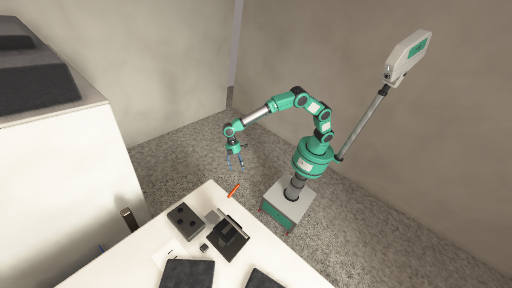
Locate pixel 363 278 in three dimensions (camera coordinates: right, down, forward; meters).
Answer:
(1.159, 1.451, 1.968)

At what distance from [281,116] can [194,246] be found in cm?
264.1

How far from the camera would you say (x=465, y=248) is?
2450mm

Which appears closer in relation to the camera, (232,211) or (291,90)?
(291,90)

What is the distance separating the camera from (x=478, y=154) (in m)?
2.00

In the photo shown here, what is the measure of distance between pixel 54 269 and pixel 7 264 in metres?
0.34

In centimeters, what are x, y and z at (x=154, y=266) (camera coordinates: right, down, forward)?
(-62.0, 74.8, 111.5)

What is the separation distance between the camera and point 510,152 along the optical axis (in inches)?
72.66

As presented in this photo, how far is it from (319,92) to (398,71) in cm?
171.6

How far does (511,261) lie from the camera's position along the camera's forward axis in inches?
86.84

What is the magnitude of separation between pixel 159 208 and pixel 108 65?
1.69 metres

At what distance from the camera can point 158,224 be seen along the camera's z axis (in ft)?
4.26

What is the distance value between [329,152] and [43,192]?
203.3 cm

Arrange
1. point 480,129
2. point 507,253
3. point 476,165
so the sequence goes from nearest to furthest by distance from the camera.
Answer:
point 480,129, point 476,165, point 507,253

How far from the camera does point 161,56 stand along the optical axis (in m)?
2.39

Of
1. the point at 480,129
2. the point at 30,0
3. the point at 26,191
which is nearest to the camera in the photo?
the point at 26,191

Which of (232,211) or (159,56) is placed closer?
(232,211)

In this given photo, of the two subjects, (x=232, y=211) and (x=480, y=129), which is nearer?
(x=232, y=211)

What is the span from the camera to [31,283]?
129.8cm

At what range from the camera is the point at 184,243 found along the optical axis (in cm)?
123.9

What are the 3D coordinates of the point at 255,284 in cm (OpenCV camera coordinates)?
(-0.3, 85.3, 110.8)

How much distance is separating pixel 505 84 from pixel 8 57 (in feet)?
11.64

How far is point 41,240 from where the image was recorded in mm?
1195
